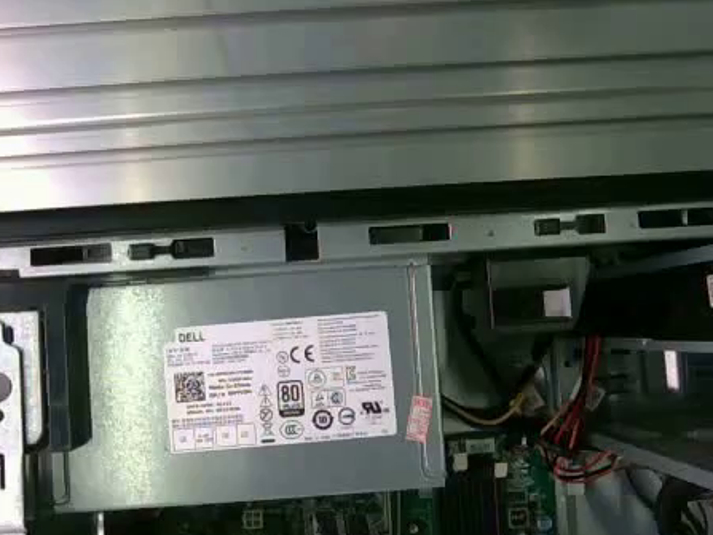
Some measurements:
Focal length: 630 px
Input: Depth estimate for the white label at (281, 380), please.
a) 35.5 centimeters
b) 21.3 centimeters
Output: b) 21.3 centimeters
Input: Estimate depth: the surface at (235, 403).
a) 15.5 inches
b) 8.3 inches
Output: b) 8.3 inches
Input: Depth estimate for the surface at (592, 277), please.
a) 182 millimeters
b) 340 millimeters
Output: b) 340 millimeters
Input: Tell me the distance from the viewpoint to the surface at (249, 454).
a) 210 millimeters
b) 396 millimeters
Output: a) 210 millimeters
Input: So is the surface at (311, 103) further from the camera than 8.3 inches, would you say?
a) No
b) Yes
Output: b) Yes
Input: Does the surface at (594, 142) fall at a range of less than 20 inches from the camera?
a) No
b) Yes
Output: b) Yes
